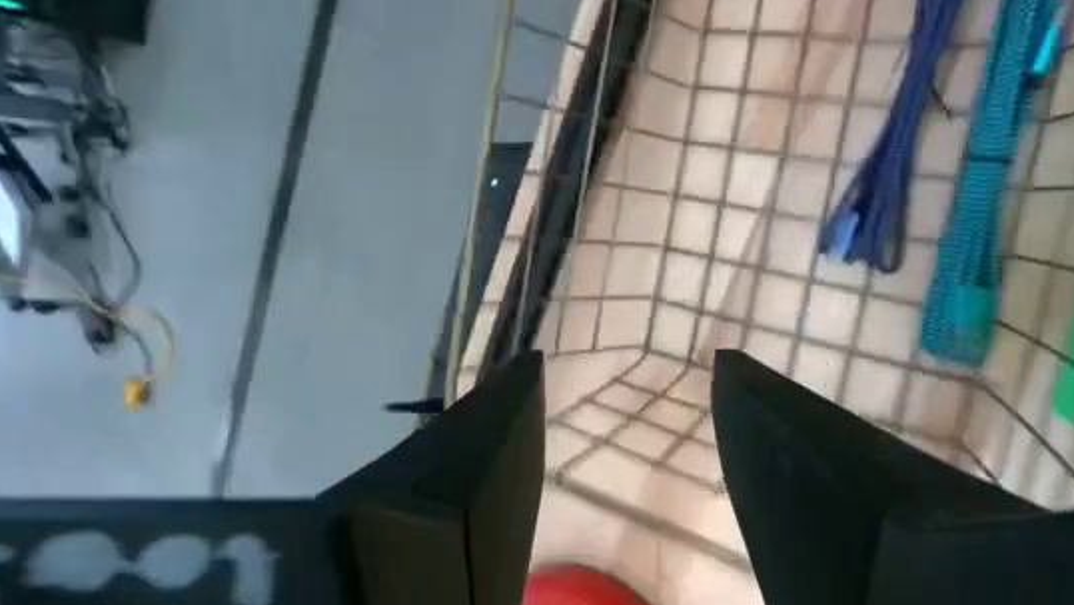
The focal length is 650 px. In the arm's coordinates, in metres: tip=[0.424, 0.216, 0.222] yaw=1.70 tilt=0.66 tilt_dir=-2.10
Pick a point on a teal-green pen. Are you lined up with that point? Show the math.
Teal-green pen: pixel (1003, 154)
Going straight down, the gripper lands at: (853, 323)
Gap right in the image ≈ 0.062 m
Gap up in the image ≈ 0.072 m
Image right, in the arm's axes = (cos(yaw), sin(yaw)) = (cos(1.70), sin(1.70)) = (-0.129, 0.992)
Image up, in the arm's axes = (-sin(yaw), cos(yaw)) = (-0.992, -0.129)
Move = gap right × image right + gap up × image up = 0.062 × (-0.129, 0.992) + 0.072 × (-0.992, -0.129) = (-0.079, 0.052) m
New position = tip + move = (0.424, 0.216) + (-0.079, 0.052) = (0.345, 0.268) m
Length of the move = √((-0.079)² + 0.052²) = 0.095 m
Lined up (within 0.02 m)? 0.095 ≥ 0.02, so no
